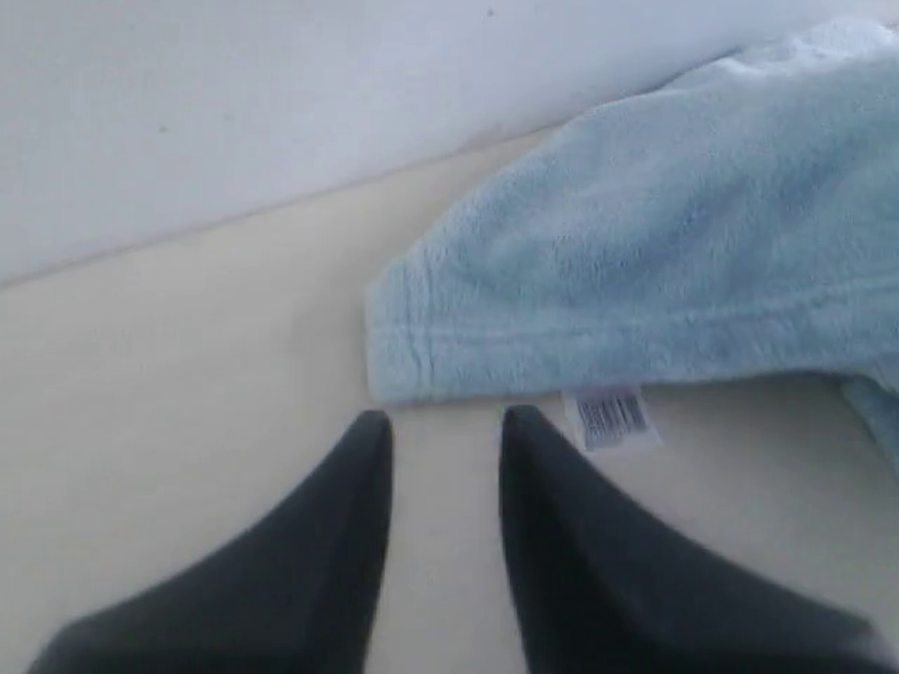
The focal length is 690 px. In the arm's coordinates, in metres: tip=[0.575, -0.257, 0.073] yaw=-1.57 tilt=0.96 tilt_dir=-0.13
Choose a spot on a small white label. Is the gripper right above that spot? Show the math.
Small white label: pixel (610, 417)
Where the gripper would land: (395, 596)
Gap right in the image ≈ 0.071 m
Gap up in the image ≈ 0.060 m
Image right, in the arm's axes = (cos(yaw), sin(yaw)) = (cos(-1.57), sin(-1.57)) = (0.001, -1.000)
Image up, in the arm's axes = (-sin(yaw), cos(yaw)) = (1.000, 0.001)
Move = gap right × image right + gap up × image up = 0.071 × (0.001, -1.000) + 0.060 × (1.000, 0.001) = (0.060, -0.071) m
Target = tip + move = (0.575, -0.257) + (0.060, -0.071) = (0.635, -0.328) m
Length of the move = √(0.060² + (-0.071)²) = 0.093 m
Lined up (within 0.02 m)? 0.093 ≥ 0.02, so no
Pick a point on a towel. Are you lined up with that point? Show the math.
Towel: pixel (700, 232)
Where the gripper would land: (395, 596)
Gap right in the image ≈ 0.092 m
Gap up in the image ≈ 0.108 m
Image right, in the arm's axes = (cos(yaw), sin(yaw)) = (cos(-1.57), sin(-1.57)) = (0.001, -1.000)
Image up, in the arm's axes = (-sin(yaw), cos(yaw)) = (1.000, 0.001)
Move = gap right × image right + gap up × image up = 0.092 × (0.001, -1.000) + 0.108 × (1.000, 0.001) = (0.108, -0.092) m
Target = tip + move = (0.575, -0.257) + (0.108, -0.092) = (0.683, -0.349) m
Length of the move = √(0.108² + (-0.092)²) = 0.142 m
Lined up (within 0.02 m)? 0.142 ≥ 0.02, so no
